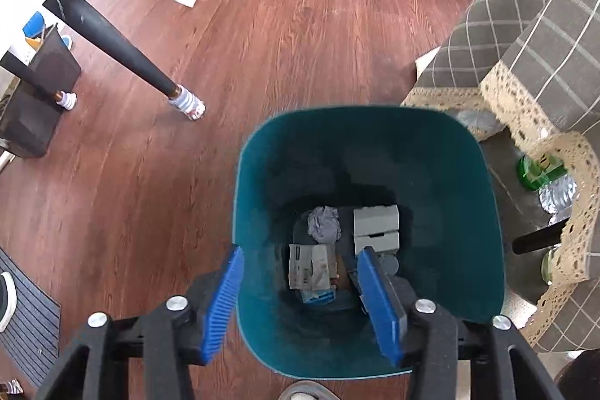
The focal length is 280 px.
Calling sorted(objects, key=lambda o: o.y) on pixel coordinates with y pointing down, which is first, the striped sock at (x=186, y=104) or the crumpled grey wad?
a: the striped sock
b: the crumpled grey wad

a

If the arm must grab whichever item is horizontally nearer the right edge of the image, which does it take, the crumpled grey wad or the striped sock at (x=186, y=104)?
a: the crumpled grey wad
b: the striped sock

a

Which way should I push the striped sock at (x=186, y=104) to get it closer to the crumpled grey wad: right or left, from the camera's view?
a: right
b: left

a

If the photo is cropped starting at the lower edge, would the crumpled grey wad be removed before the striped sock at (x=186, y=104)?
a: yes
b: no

a

